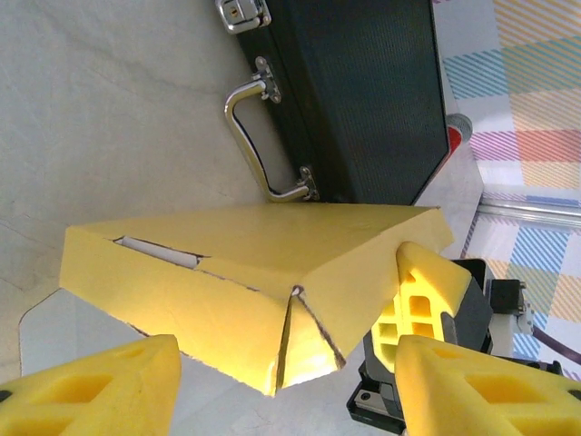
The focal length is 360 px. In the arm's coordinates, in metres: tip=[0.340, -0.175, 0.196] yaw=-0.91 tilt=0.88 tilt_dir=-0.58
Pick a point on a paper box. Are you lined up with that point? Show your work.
Paper box: at (267, 292)
Spot straight below the gripper: (142, 282)
Error right in the image ≈ 0.012 m
Error up in the image ≈ 0.009 m (as if seen from straight overhead; perspective puts the point's pixel below the landing spot)
Image right, in the arm's axes = (cos(yaw), sin(yaw)) = (cos(-0.91), sin(-0.91)) = (0.614, -0.790)
Image up, in the arm's axes = (-sin(yaw), cos(yaw)) = (0.790, 0.614)
Move = error right × image right + error up × image up = 0.012 × (0.614, -0.790) + 0.009 × (0.790, 0.614) = (0.014, -0.004) m
Goal = tip + move = (0.340, -0.175) + (0.014, -0.004) = (0.354, -0.179) m
Distance to move = √(0.014² + (-0.004)²) = 0.015 m
Lined up (within 0.02 m)? 0.015 < 0.02, so yes
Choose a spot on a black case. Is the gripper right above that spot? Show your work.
Black case: at (359, 115)
Spot straight below the gripper: (142, 282)
Error right in the image ≈ 0.203 m
Error up in the image ≈ 0.077 m
Image right, in the arm's axes = (cos(yaw), sin(yaw)) = (cos(-0.91), sin(-0.91)) = (0.614, -0.790)
Image up, in the arm's axes = (-sin(yaw), cos(yaw)) = (0.790, 0.614)
Move = error right × image right + error up × image up = 0.203 × (0.614, -0.790) + 0.077 × (0.790, 0.614) = (0.185, -0.113) m
Goal = tip + move = (0.340, -0.175) + (0.185, -0.113) = (0.525, -0.288) m
Distance to move = √(0.185² + (-0.113)²) = 0.217 m
Lined up (within 0.02 m)? 0.217 ≥ 0.02, so no
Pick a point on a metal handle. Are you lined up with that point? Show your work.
Metal handle: at (305, 190)
Spot straight below the gripper: (142, 282)
Error right in the image ≈ 0.180 m
Error up in the image ≈ 0.017 m
Image right, in the arm's axes = (cos(yaw), sin(yaw)) = (cos(-0.91), sin(-0.91)) = (0.614, -0.790)
Image up, in the arm's axes = (-sin(yaw), cos(yaw)) = (0.790, 0.614)
Move = error right × image right + error up × image up = 0.180 × (0.614, -0.790) + 0.017 × (0.790, 0.614) = (0.124, -0.132) m
Goal = tip + move = (0.340, -0.175) + (0.124, -0.132) = (0.464, -0.307) m
Distance to move = √(0.124² + (-0.132)²) = 0.181 m
Lined up (within 0.02 m)? 0.181 ≥ 0.02, so no
